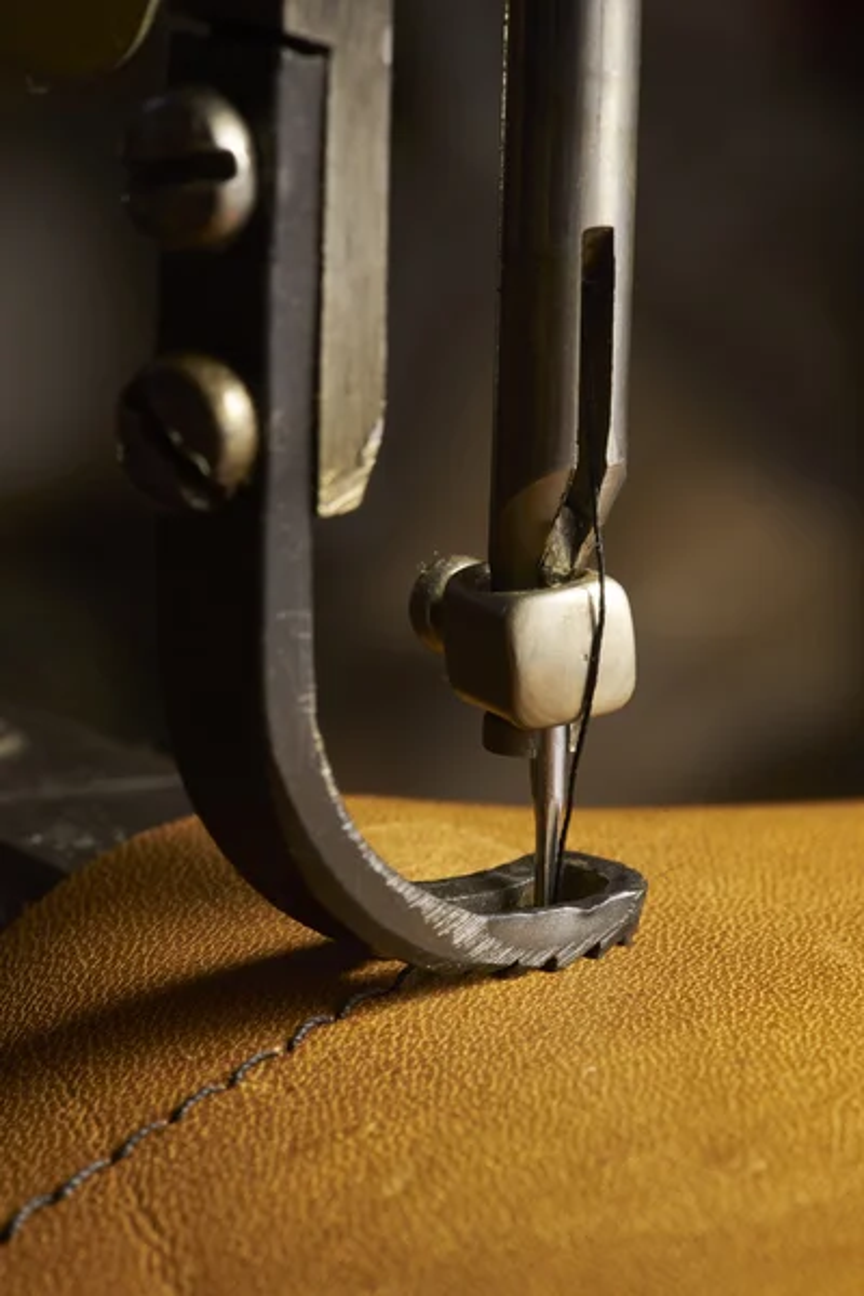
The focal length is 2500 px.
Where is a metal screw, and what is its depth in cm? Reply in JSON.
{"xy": [191, 171], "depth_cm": 10.9}
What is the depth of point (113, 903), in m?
0.146
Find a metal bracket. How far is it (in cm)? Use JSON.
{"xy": [275, 584], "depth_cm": 11.4}
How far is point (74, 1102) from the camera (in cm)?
12.2
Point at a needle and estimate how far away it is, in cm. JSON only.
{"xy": [549, 808], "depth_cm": 13.5}
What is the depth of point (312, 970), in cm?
13.3
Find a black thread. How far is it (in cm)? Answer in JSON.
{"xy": [592, 657], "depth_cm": 12.7}
